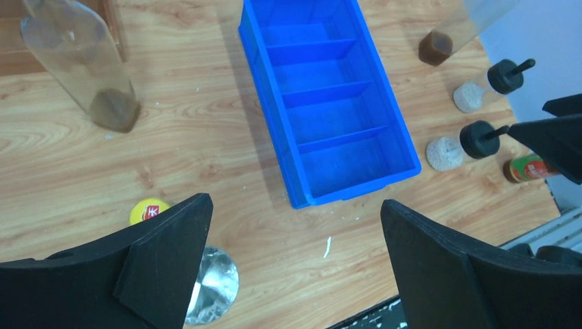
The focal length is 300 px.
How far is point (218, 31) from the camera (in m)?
0.509
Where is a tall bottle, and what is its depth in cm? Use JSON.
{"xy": [67, 38], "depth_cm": 24.8}
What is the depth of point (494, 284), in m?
0.065
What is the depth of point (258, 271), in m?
0.430
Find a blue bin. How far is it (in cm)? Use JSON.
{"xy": [346, 153], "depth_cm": 51.8}
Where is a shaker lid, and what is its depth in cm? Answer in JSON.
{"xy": [504, 73], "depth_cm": 53.6}
